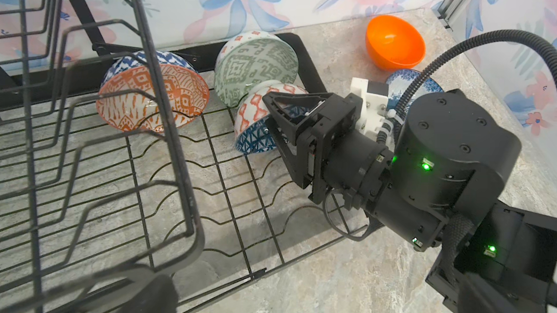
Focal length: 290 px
I need to line up with the dish rack located at (74, 232). How far sideways?
Options: right by 253 mm | left by 253 mm
left by 253 mm

How far off are the gripper fingertips from the orange patterned bowl located at (129, 111)?
Options: 257 mm | 368 mm | 180 mm
368 mm

Tell me whether the jaws would still fall short of the dish rack located at (74, 232) once pushed 400 mm along their axis.
Options: No | Yes
No

